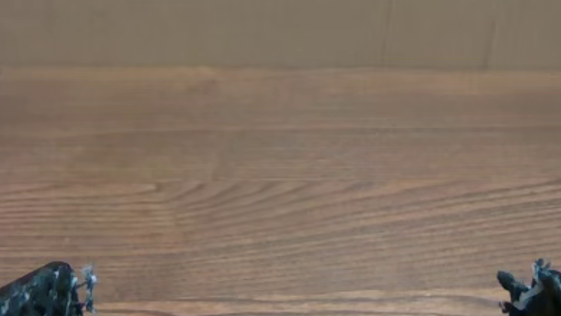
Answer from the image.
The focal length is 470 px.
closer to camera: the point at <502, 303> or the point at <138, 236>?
the point at <502, 303>
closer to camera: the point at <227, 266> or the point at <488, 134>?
the point at <227, 266>
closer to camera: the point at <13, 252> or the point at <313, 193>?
the point at <13, 252>
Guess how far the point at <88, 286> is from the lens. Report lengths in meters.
around 0.314m
